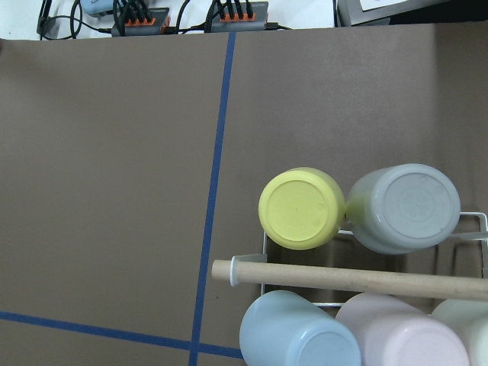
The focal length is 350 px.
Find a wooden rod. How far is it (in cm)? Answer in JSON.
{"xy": [270, 274], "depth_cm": 23.4}
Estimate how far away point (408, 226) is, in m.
0.234
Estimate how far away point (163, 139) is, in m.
0.464
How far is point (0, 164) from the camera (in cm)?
50.8
